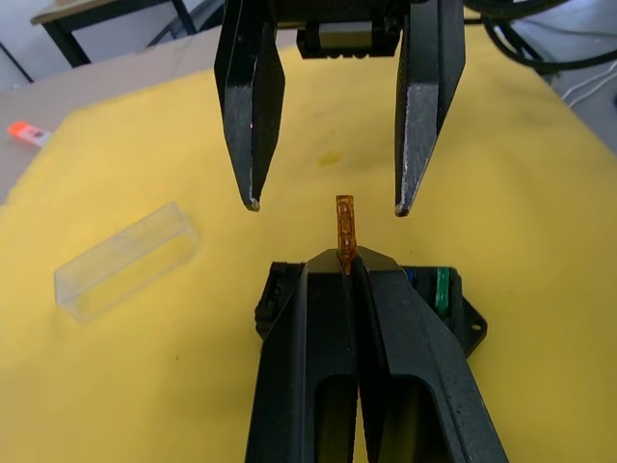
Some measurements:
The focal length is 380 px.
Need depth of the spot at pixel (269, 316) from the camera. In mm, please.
175 millimeters, roughly.

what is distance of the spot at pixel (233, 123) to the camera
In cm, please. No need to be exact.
Roughly 11 centimeters from the viewpoint.

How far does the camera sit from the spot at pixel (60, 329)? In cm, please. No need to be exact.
Its depth is about 25 centimeters.

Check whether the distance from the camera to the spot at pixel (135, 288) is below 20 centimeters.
No.

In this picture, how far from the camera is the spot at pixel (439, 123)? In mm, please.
About 103 millimeters.

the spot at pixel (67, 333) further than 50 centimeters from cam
No.

